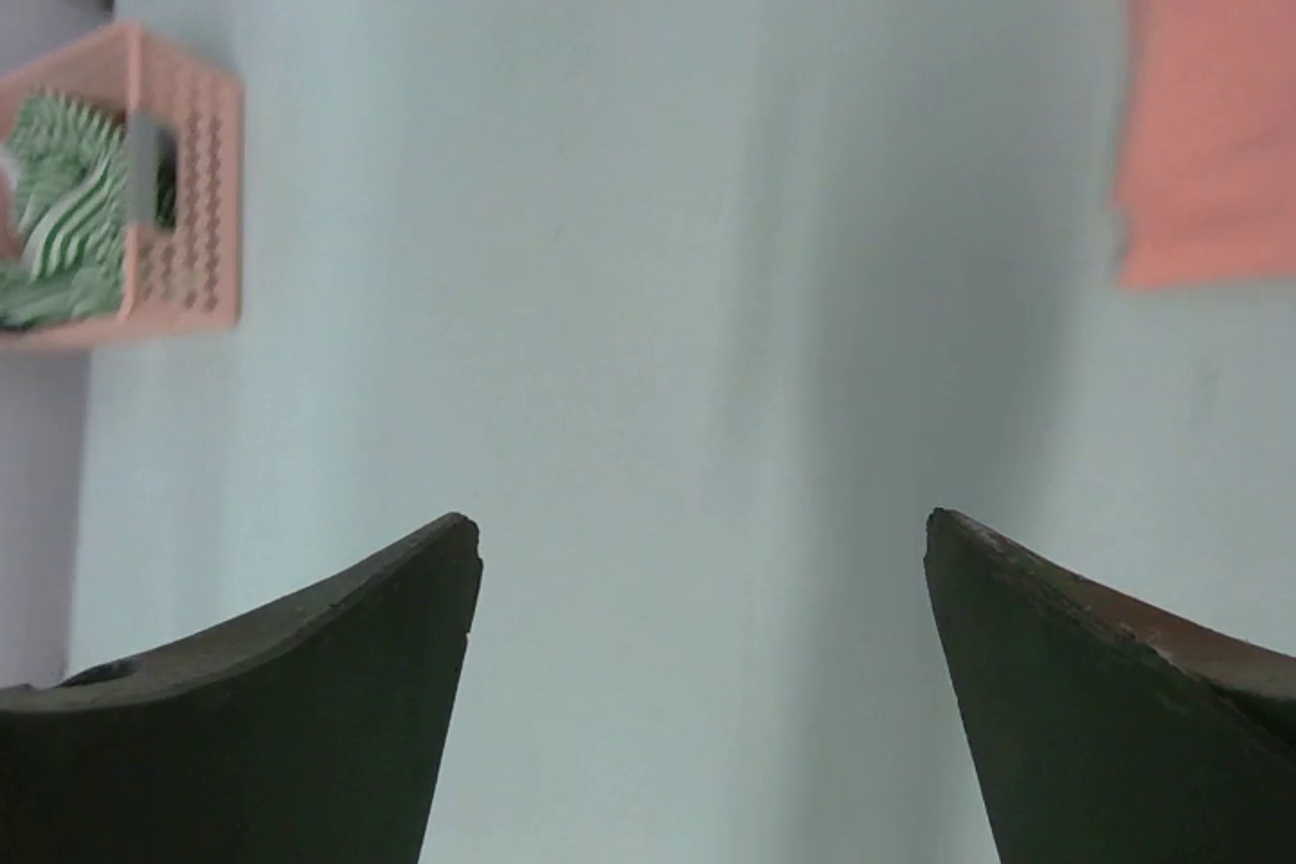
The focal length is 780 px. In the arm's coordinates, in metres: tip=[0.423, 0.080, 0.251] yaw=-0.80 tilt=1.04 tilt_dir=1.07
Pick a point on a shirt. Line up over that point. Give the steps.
Shirt: pixel (1287, 144)
Where the gripper would land: (934, 510)
Offset right in the picture ≈ 0.136 m
Offset up in the picture ≈ 0.134 m
Picture right, in the arm's axes = (cos(yaw), sin(yaw)) = (cos(-0.80), sin(-0.80)) = (0.697, -0.717)
Picture up, in the arm's axes = (-sin(yaw), cos(yaw)) = (0.717, 0.697)
Move = offset right × picture right + offset up × picture up = 0.136 × (0.697, -0.717) + 0.134 × (0.717, 0.697) = (0.191, -0.004) m
Target = tip + move = (0.423, 0.080) + (0.191, -0.004) = (0.614, 0.076) m
Length of the move = √(0.191² + (-0.004)²) = 0.191 m
Already lined up (within 0.02 m)? 0.191 ≥ 0.02, so no
